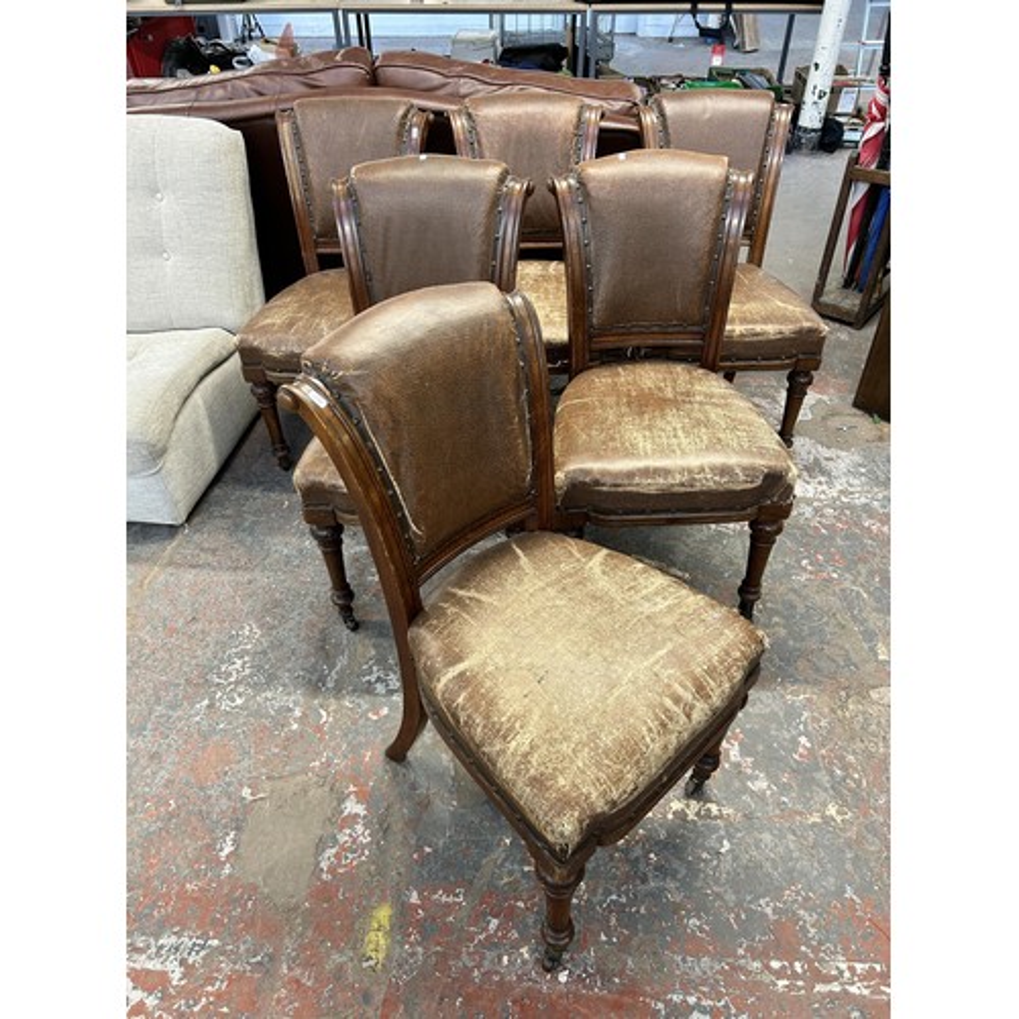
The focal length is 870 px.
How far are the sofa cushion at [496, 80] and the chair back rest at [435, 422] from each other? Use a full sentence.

The sofa cushion at [496, 80] and the chair back rest at [435, 422] are 138 cm apart.

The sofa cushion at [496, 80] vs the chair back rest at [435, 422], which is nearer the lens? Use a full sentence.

Between the sofa cushion at [496, 80] and the chair back rest at [435, 422], the one more in the foreground is the chair back rest.

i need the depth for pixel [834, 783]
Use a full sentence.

The depth of pixel [834, 783] is 144 cm.

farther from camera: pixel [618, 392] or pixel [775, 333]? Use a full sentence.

Depth comparison of pixel [618, 392] and pixel [775, 333]: the farther is pixel [775, 333].

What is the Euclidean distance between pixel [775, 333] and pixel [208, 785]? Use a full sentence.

A straight line from pixel [775, 333] to pixel [208, 785] would be 143 cm long.

